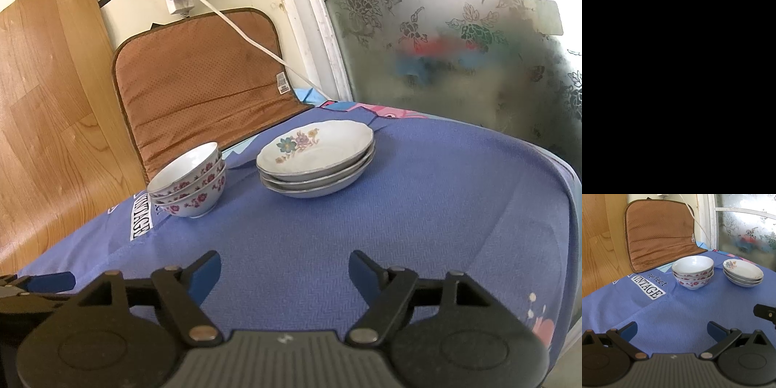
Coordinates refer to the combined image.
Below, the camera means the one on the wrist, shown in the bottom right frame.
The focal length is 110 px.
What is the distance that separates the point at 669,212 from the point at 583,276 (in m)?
0.442

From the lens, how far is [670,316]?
0.599ft

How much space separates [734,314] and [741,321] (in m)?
0.019

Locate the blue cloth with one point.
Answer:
[670, 310]

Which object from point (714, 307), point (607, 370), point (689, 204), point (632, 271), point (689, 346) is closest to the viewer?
point (607, 370)

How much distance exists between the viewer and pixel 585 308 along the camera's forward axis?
222 millimetres

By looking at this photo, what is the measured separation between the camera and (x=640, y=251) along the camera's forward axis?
0.409 meters

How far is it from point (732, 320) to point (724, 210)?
0.588m

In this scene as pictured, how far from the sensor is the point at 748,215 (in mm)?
366

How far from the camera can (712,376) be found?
42mm

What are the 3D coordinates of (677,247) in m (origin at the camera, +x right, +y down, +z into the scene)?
(-0.004, -0.206, 0.501)

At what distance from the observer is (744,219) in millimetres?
396

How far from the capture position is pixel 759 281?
8.06 inches

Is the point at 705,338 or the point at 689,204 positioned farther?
the point at 689,204

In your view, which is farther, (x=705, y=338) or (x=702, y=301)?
(x=702, y=301)

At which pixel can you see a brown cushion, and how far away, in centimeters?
(660, 234), 42.9 centimeters

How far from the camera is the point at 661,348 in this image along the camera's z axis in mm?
135

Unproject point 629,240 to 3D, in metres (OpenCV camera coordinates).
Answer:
(-0.188, -0.197, 0.367)

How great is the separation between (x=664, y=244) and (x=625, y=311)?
36.6cm
